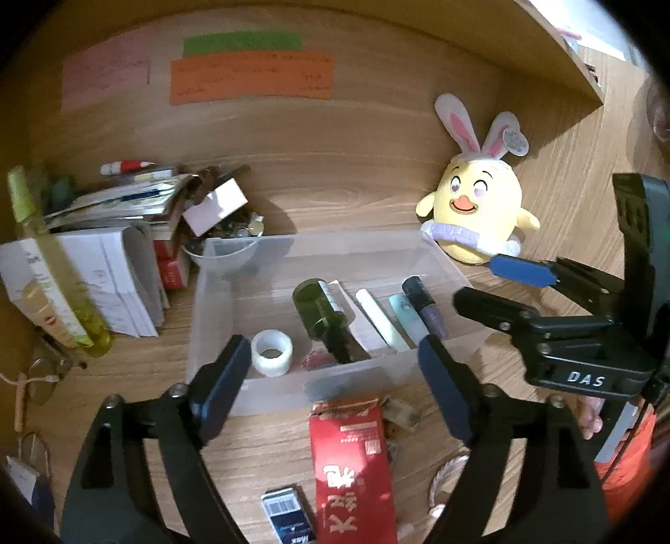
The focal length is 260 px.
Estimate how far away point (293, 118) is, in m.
0.292
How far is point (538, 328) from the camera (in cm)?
9.5
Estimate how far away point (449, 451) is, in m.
0.174
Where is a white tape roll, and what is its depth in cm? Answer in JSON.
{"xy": [271, 339], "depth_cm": 22.4}
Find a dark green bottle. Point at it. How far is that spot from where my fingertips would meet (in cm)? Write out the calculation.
Where the fingertips would meet: pixel (334, 337), depth ~ 13.1 cm
Dark green bottle: pixel (322, 316), depth ~ 23.3 cm
Forward = object depth - fingertip depth = 23.3 - 13.1 = 10.2 cm
Right of the fingertips ~ -1.1 cm
Down from the fingertips ~ 0.7 cm
Distance = sqrt(forward**2 + right**2 + down**2) = sqrt(10.2**2 + (-1.1)**2 + 0.7**2) = 10.3 cm
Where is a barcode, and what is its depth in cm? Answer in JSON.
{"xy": [373, 446], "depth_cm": 15.0}
